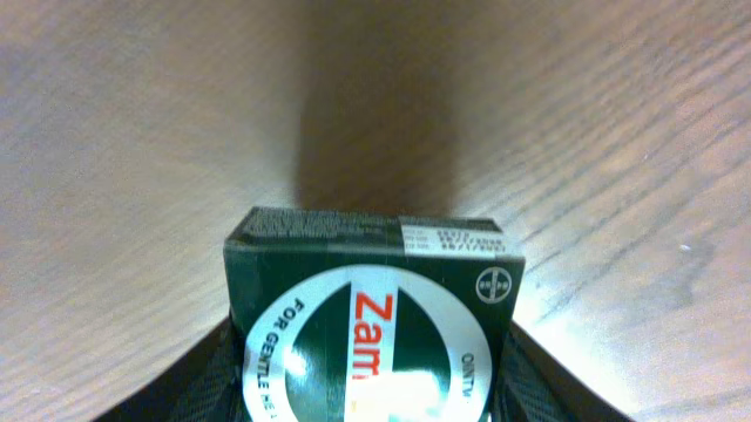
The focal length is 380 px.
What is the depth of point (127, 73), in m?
0.118
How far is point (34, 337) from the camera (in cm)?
15.4
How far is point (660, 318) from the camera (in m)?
0.133
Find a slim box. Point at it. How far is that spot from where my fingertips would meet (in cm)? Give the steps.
Where the fingertips would meet: at (371, 349), depth ≈ 9.5 cm
Slim box: at (373, 294), depth ≈ 7.5 cm
Forward = object depth − fingertip depth = 7.5 − 9.5 = -2.0 cm
Right of the fingertips ≈ 0.1 cm
Down from the fingertips ≈ -1.8 cm
Straight-line distance = √(forward² + right² + down²) = √((-2.0)² + 0.1² + (-1.8)²) = 2.7 cm
